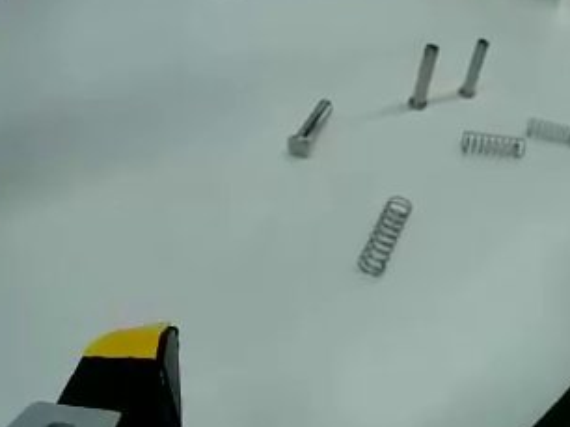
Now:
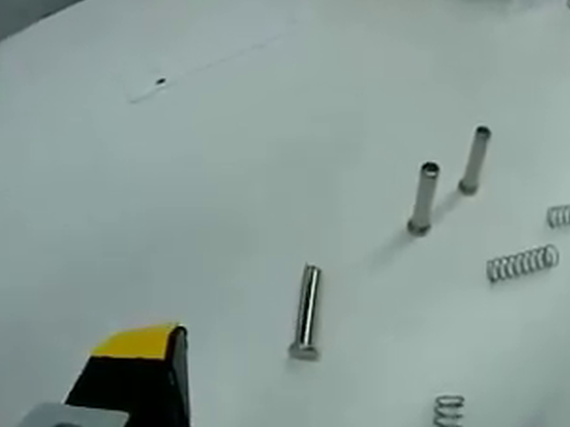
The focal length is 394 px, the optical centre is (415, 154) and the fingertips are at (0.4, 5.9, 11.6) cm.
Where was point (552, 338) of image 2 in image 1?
[504, 202]
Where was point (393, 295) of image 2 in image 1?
[382, 136]
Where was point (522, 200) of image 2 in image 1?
[509, 109]
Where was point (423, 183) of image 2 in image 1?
[425, 61]
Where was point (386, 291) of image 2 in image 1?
[377, 133]
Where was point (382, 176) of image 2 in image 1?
[400, 71]
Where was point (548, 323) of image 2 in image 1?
[504, 191]
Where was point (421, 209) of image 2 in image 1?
[421, 87]
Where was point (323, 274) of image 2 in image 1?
[333, 108]
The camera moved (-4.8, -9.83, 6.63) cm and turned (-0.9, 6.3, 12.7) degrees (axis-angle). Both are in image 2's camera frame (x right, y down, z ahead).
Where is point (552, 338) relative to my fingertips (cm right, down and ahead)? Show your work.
In image 1: (504, 202)
Lens distortion: too large to triangulate
Depth by eye ~ 22.1 cm
Right of the camera ~ 8.8 cm
Down from the camera ~ 11.8 cm
Offset = (right, down, depth) - fingertips = (8.8, 11.8, 22.1) - (0.4, 5.9, 11.6) = (8.4, 5.9, 10.5) cm
Between the fingers? no
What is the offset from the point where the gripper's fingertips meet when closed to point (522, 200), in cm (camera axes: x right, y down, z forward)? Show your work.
In image 1: (509, 109)
Lens distortion: small
With the camera's turn undone = (509, 109) rotated by (0.9, -6.3, -12.7) degrees = (452, 89)
Shift in y = 89 - 200 = -111 px
Pixels from centre = 89 - 154 = -65 px
Depth = (focal length * move down - pixels from centre * move ahead) / shift = (394 * (-9.83) - (-65) * 6.63) / (-111) = (-3873.02 - (-430.95)) / (-111) = -3442.07 / (-111) = 31.0 cm
Right of the camera ~ 8.7 cm
Down from the camera ~ 3.7 cm
Offset = (right, down, depth) - fingertips = (8.7, 3.7, 31.0) - (0.4, 5.9, 11.6) = (8.3, -2.2, 19.4) cm
Between the fingers? no
